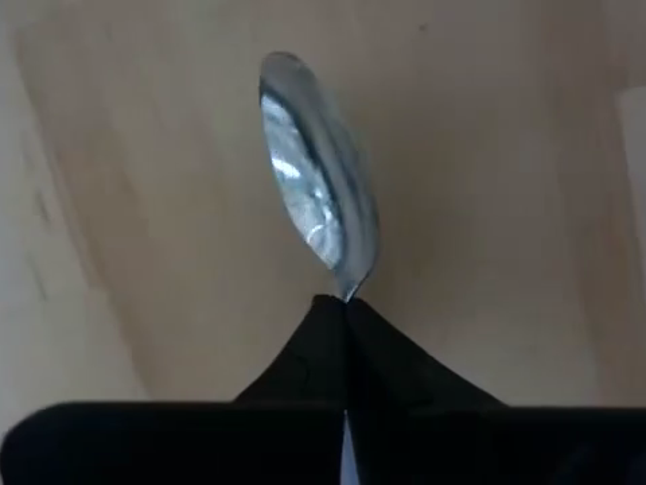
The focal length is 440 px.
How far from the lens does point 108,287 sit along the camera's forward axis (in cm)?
11.9

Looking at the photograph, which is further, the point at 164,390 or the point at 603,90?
the point at 164,390

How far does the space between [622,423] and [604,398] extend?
9.3cm

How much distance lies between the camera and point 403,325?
11.3cm

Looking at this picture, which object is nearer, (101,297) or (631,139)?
(631,139)

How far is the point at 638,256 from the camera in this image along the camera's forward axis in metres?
0.10

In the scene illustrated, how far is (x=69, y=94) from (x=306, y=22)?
62mm

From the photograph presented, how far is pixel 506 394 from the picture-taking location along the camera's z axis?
0.11 m

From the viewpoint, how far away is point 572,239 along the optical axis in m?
0.10

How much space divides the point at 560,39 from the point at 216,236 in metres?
0.09

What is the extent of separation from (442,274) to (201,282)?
0.06 metres

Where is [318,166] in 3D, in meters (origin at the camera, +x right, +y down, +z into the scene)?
(-0.001, -0.017, 0.098)

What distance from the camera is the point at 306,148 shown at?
98 mm

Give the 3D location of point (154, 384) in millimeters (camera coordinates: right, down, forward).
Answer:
(-49, 41, 124)

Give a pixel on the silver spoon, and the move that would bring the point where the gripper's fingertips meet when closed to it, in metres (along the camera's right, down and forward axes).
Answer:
(318, 175), offset (-0.007, -0.035, -0.011)

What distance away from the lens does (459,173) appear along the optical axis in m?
0.10

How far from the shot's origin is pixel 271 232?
110 millimetres
